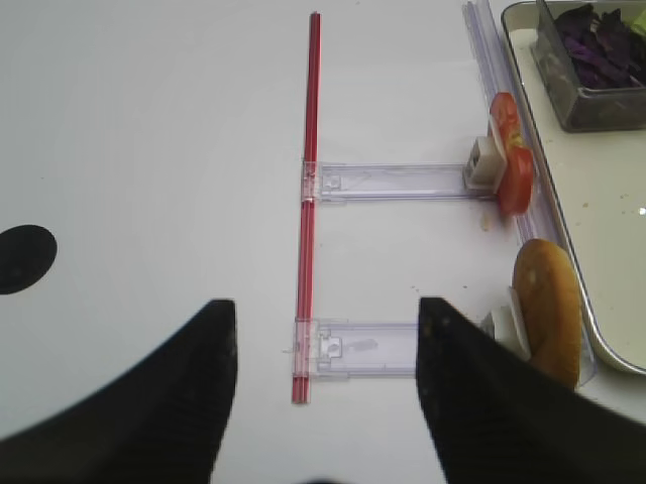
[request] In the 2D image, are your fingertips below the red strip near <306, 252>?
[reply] yes
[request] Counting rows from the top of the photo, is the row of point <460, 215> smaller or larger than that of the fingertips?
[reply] smaller
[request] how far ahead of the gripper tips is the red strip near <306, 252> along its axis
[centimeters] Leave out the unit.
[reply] 23.6
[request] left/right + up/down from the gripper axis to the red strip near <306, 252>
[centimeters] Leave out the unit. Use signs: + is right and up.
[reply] -1.2, -9.1
